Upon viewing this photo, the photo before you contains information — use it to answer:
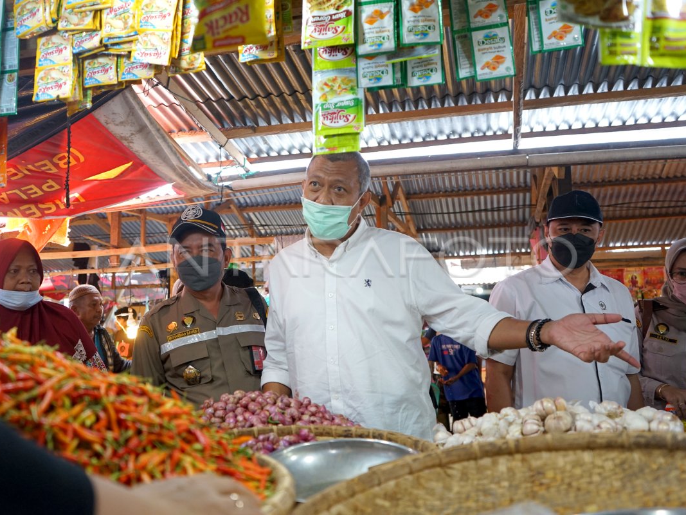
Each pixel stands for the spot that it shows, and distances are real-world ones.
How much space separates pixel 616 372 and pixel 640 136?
11.1ft

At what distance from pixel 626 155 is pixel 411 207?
5.05m

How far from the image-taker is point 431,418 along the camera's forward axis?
250 centimetres

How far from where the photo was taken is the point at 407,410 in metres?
2.40

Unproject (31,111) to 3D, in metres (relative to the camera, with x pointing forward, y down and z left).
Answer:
(3.71, -0.96, 2.05)

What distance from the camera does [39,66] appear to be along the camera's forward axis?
2.85 meters

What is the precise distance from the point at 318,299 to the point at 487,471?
52.7 inches

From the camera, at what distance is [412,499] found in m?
1.23

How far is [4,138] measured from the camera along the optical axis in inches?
140

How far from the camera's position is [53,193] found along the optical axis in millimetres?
4642

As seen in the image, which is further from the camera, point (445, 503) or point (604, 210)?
point (604, 210)

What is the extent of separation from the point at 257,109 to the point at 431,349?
375cm

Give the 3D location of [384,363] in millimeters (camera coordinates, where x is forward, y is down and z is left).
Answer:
(2423, 457, -181)

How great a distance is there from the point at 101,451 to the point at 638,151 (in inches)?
212

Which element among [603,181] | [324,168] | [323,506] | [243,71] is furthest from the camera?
[603,181]

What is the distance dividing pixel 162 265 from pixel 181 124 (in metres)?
3.74

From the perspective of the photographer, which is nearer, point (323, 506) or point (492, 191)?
point (323, 506)

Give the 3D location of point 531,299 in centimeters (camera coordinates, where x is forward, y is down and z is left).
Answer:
(296, 22, -100)

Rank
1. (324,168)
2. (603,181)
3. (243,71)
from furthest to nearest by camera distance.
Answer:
(603,181) > (243,71) > (324,168)

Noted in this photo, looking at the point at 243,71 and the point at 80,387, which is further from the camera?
the point at 243,71

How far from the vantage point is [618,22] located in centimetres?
186

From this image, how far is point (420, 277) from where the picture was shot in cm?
251

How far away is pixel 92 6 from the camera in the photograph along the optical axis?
268cm
